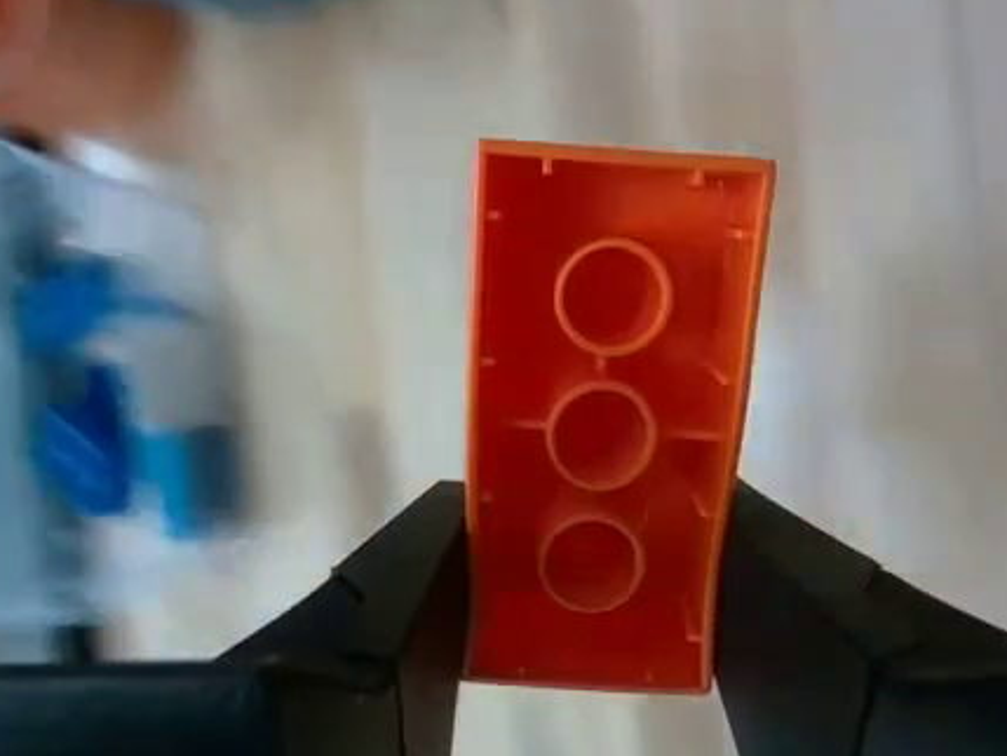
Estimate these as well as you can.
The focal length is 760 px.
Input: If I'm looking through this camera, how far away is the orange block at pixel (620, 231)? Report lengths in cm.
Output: I'd say 8.4 centimeters.
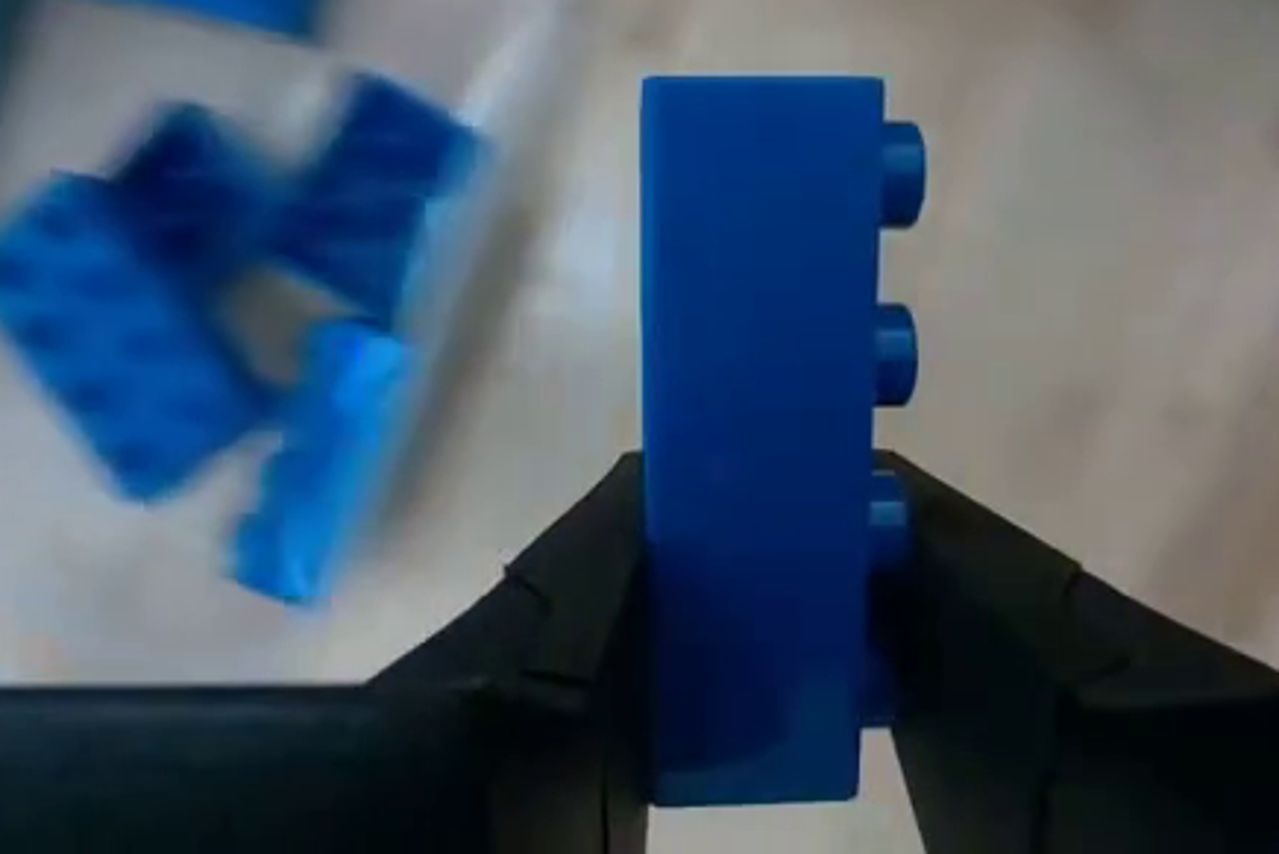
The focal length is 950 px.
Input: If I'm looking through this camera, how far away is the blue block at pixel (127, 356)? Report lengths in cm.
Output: I'd say 19.3 centimeters.
